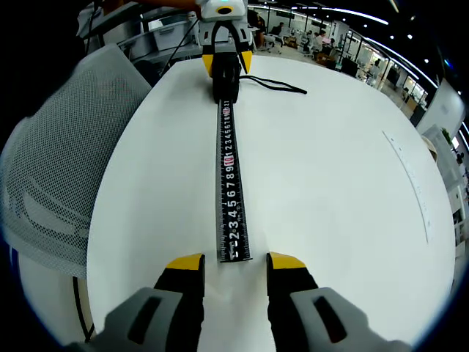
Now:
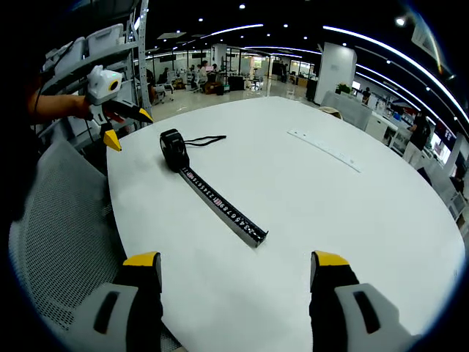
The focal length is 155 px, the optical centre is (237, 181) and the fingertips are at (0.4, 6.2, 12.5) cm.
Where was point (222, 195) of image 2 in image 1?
[239, 153]
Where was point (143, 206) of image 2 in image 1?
[155, 127]
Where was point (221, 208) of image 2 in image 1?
[225, 173]
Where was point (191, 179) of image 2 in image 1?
[224, 116]
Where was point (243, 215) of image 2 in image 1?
[244, 203]
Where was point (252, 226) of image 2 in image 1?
[241, 229]
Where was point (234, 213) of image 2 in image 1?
[234, 191]
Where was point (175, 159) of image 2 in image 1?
[219, 85]
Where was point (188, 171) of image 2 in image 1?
[228, 106]
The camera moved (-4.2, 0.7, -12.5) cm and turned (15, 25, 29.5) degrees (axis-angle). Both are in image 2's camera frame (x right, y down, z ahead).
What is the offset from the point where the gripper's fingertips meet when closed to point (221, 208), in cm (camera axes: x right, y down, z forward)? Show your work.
Same point in image 1: (225, 173)
Lens distortion: small
Corrected for the turn = (225, 173) rotated by (-15, -25, -29.5) degrees = (160, 242)
Disparity in x = 160 - 221 = -61 px
Pixels from centre = 160 - 237 = -77 px
Depth = (focal length * move right - pixels from centre * move ahead) / disparity = (155 * (-4.2) - (-77) * (-12.5)) / (-61) = (-651 - 962.5) / (-61) = -1613.5 / (-61) = 26.5 cm
Right of the camera = (x - centre x) * depth / focal length = (221 - 237) * 26.5 / 155 = -2.7 cm
Down from the camera = (y - centre y) * depth / focal length = (208 - 181) * 26.5 / 155 = 4.6 cm
Offset = (right, down, depth) - fingertips = (-2.7, 4.6, 26.5) - (0.4, 6.2, 12.5) = (-3.1, -1.6, 14.0) cm
Between the fingers? no
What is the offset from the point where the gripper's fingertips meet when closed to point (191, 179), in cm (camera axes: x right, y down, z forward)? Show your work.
Same point in image 1: (224, 116)
Lens distortion: small
Corrected for the turn = (224, 116) rotated by (-15, -25, -29.5) degrees = (129, 186)
Disparity in x = 129 - 191 = -62 px
Pixels from centre = 129 - 237 = -108 px
Depth = (focal length * move right - pixels from centre * move ahead) / disparity = (155 * (-4.2) - (-108) * (-12.5)) / (-62) = (-651 - 1350) / (-62) = -2001 / (-62) = 32.3 cm
Right of the camera: about -9.9 cm
Down from the camera: about -0.5 cm
Offset = (right, down, depth) - fingertips = (-9.9, -0.5, 32.3) - (0.4, 6.2, 12.5) = (-10.3, -6.7, 19.8) cm
Between the fingers? no
